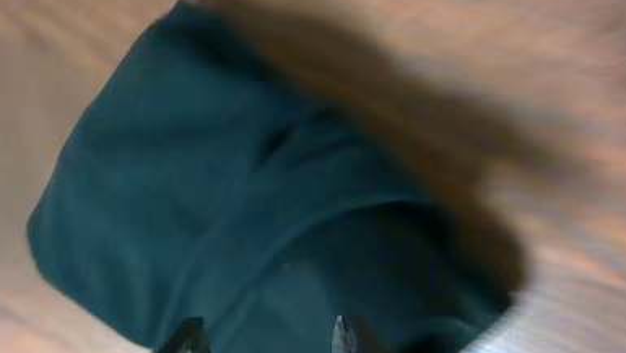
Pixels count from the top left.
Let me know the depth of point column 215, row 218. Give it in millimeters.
209 millimeters
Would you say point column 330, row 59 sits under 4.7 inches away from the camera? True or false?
false
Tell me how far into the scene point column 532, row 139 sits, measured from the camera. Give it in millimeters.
220 millimeters
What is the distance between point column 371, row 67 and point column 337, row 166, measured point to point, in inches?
2.7 inches
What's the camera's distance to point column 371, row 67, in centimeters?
24.5 centimeters
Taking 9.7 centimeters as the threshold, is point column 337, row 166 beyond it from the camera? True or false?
true
